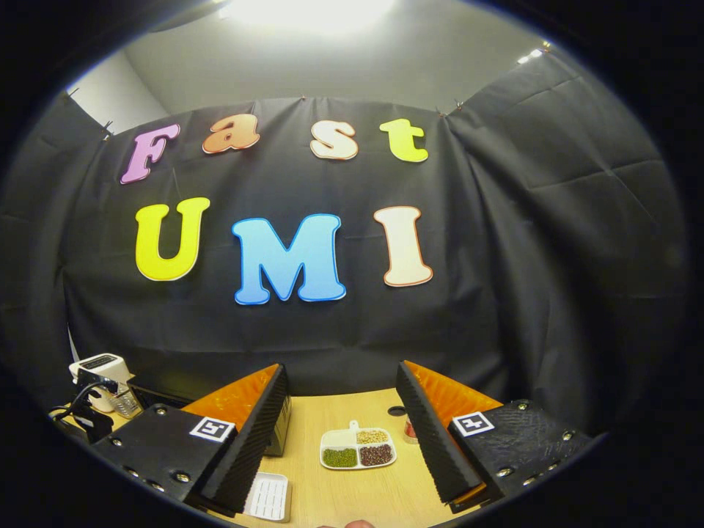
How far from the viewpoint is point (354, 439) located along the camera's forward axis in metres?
0.372

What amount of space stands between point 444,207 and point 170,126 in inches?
46.91

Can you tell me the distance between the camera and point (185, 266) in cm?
60.5

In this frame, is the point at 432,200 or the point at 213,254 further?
the point at 432,200

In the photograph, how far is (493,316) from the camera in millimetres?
729

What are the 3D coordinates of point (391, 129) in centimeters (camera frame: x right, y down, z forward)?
(17.4, -62.3, 80.7)

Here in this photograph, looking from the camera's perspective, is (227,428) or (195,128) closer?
(227,428)

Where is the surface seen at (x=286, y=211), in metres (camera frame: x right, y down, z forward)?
(-0.200, -0.184, 0.688)

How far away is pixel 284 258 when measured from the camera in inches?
26.37

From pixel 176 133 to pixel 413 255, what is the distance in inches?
42.69

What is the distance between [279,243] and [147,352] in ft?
2.121

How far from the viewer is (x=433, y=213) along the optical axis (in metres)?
0.777

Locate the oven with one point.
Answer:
(281, 433)

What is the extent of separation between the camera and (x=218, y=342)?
1.954 ft

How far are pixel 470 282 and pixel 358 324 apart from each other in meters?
0.419

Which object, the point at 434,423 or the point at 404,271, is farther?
the point at 404,271

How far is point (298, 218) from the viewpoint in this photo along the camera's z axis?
27.23 inches

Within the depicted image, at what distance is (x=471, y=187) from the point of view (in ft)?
2.609
